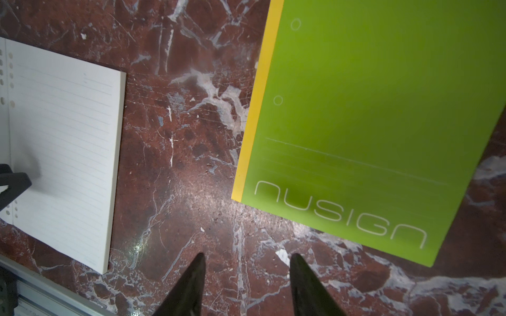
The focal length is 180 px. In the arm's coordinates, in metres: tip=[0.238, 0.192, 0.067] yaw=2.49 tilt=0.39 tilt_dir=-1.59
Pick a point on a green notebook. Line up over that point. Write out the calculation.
Green notebook: at (378, 100)
Spot straight below the gripper: (264, 214)
Offset right in the image ≈ 0.075 m
Offset up in the image ≈ 0.083 m
Image right, in the arm's axes = (cos(yaw), sin(yaw)) = (cos(2.49), sin(2.49)) = (-0.795, 0.606)
Image up, in the arm's axes = (-sin(yaw), cos(yaw)) = (-0.606, -0.795)
Move = offset right * image right + offset up * image up = 0.075 * (-0.795, 0.606) + 0.083 * (-0.606, -0.795) = (-0.110, -0.021) m
New position = tip + move = (0.238, 0.192) + (-0.110, -0.021) = (0.128, 0.171) m
Length of the move = sqrt((-0.110)^2 + (-0.021)^2) = 0.112 m
Lined up already (within 0.02 m)? 0.112 >= 0.02, so no
